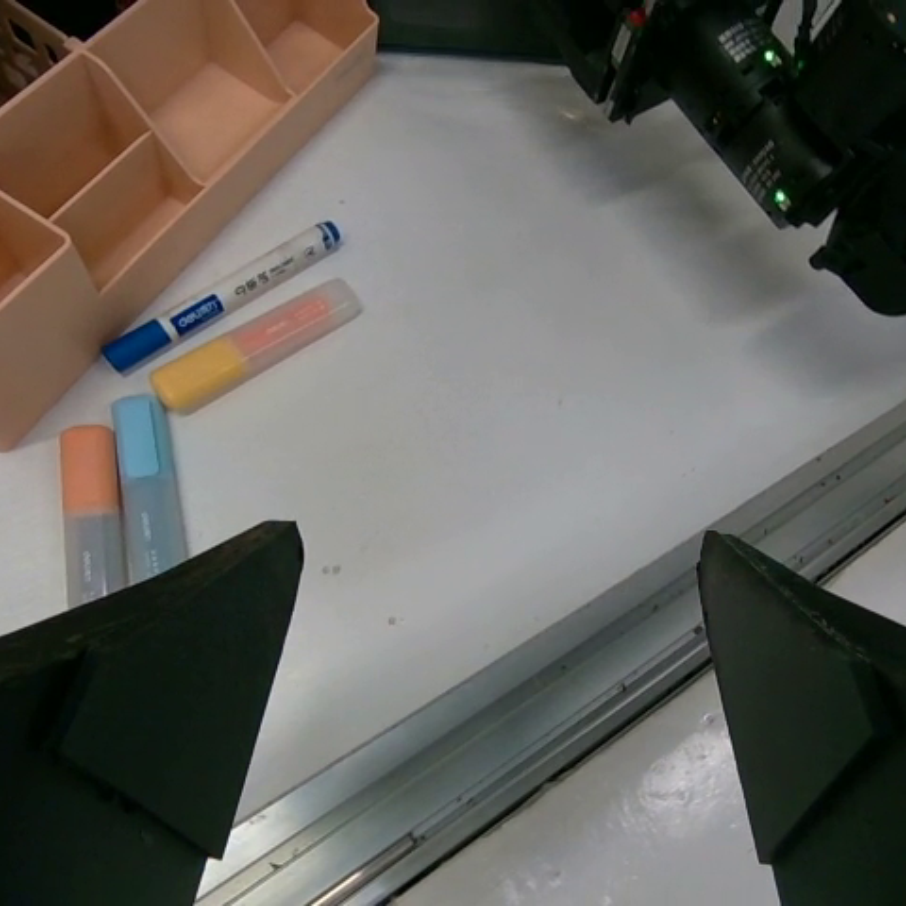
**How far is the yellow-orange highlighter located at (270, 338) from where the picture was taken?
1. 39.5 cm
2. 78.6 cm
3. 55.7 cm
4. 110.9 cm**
1

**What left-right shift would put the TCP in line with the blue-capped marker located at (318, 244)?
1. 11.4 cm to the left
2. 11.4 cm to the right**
1

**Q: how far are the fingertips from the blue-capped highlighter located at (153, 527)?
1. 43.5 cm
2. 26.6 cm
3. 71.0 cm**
2

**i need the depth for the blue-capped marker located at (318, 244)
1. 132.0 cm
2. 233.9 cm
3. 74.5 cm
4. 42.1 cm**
4

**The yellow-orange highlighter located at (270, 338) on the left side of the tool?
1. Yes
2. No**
1

